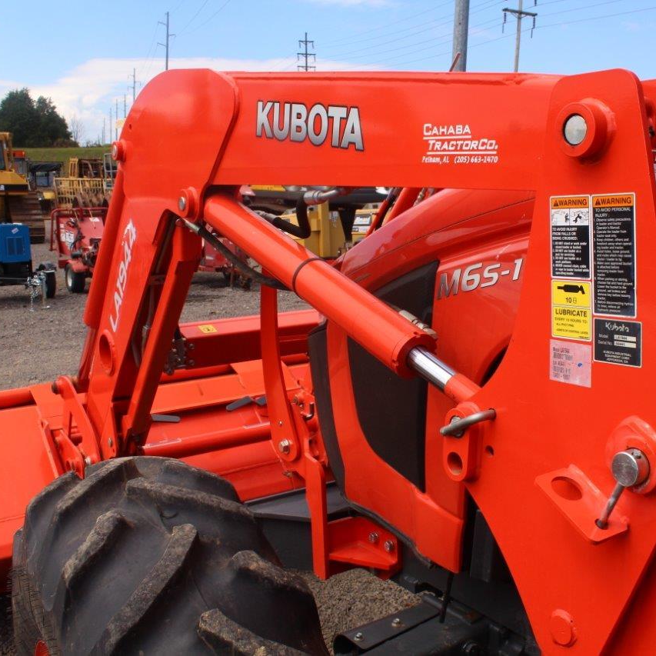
Guess how far the large steel pin at (624, 479) is from the lens.
A) 9.1 ft
B) 5.9 ft
B
Tell me how far it is between the large steel pin at (624, 479) and the loader arm at (534, 385).
A) 0.4 ft
B) 0.8 ft
C) 0.2 ft
B
Point (176, 134) further away than the safety warning label at (614, 254)?
A) No
B) Yes
B
